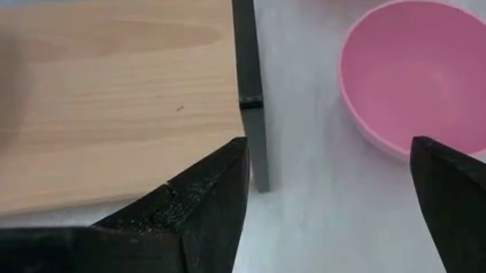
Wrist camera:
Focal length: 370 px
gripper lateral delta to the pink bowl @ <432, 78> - Right 4.8 inches.
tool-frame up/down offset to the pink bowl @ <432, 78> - Down 2.3 inches.
